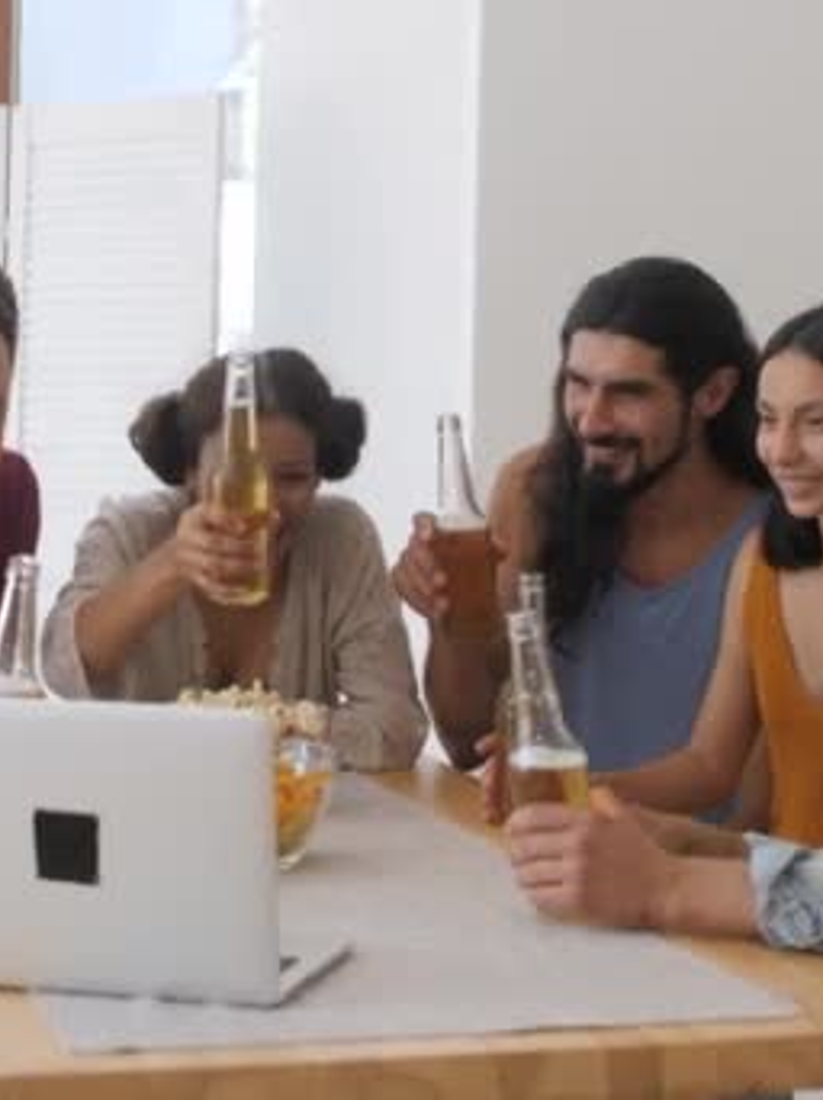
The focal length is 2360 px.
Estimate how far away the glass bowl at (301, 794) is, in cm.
192.4
